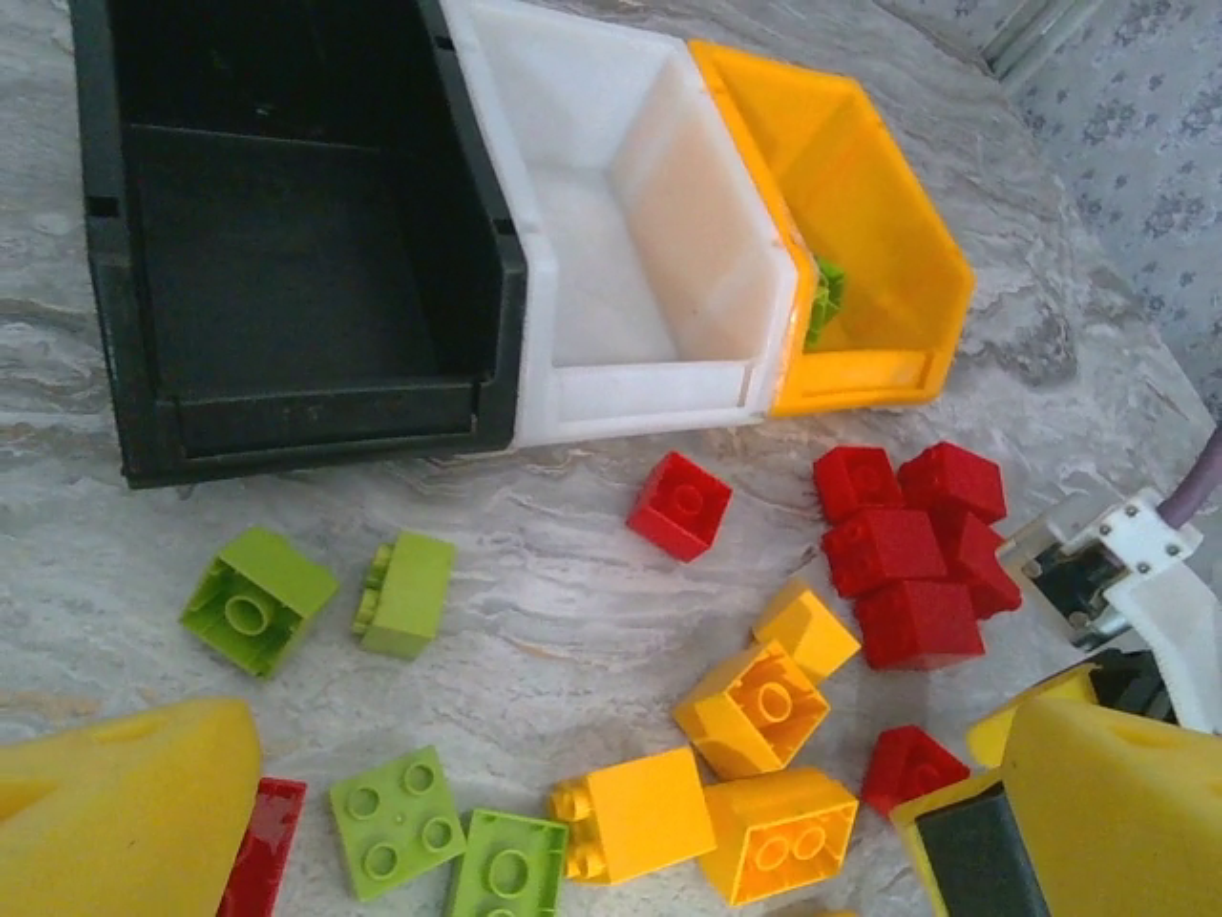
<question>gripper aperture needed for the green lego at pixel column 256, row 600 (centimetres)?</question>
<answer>approximately 3.3 cm</answer>
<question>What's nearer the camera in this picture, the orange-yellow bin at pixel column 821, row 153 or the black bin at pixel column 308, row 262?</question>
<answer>the black bin</answer>
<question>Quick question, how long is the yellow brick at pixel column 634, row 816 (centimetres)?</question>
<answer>approximately 4.3 cm</answer>
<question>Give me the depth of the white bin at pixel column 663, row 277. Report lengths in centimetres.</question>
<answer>approximately 37.6 cm</answer>
